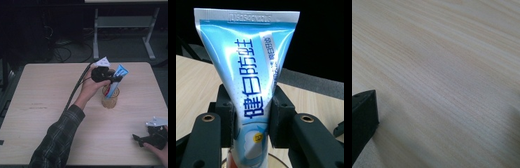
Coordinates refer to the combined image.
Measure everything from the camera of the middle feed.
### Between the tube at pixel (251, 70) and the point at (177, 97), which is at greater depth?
The point at (177, 97).

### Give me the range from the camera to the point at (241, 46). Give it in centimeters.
About 9.0 cm.

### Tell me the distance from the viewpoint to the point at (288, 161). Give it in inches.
About 9.8 in.

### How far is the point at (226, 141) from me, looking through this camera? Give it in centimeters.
About 7.9 cm.

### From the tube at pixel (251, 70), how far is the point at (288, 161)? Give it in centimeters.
About 21.4 cm.

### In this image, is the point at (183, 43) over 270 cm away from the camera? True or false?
False.

